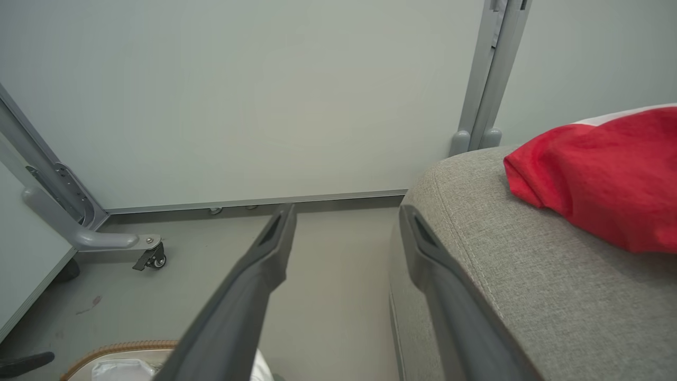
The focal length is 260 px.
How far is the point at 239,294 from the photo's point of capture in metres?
0.069

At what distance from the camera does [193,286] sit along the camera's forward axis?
59.8 cm

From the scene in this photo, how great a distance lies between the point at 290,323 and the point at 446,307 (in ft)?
1.711

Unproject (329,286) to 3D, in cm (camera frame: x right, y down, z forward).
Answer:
(-1.9, 21.4, 57.1)

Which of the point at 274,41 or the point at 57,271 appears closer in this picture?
the point at 274,41

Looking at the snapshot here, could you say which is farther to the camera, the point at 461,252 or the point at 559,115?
the point at 559,115

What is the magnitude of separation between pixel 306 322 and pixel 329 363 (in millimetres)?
88

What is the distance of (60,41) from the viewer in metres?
0.449

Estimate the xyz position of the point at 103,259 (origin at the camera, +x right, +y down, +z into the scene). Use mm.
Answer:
(-632, 190, 675)

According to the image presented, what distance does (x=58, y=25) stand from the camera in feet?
1.417

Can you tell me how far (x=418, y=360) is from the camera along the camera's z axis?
0.247 m

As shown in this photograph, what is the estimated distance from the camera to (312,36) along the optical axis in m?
0.464

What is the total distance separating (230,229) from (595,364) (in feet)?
2.443

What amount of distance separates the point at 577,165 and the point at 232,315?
0.802 feet

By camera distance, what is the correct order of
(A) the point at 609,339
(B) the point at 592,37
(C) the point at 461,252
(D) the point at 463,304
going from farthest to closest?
(B) the point at 592,37 > (C) the point at 461,252 > (A) the point at 609,339 > (D) the point at 463,304

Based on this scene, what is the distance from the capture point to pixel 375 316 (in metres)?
0.510

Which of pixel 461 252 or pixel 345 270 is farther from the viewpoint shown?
pixel 345 270

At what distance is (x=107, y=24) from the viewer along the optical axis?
43.7 cm

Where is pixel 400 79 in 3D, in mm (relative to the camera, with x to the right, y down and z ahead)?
(125, -219, 513)

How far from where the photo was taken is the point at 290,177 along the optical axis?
25.86 inches

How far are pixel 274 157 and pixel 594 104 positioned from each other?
0.726 m

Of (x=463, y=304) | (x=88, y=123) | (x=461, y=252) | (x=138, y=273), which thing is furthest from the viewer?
(x=138, y=273)

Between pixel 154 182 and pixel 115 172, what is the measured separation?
96 mm
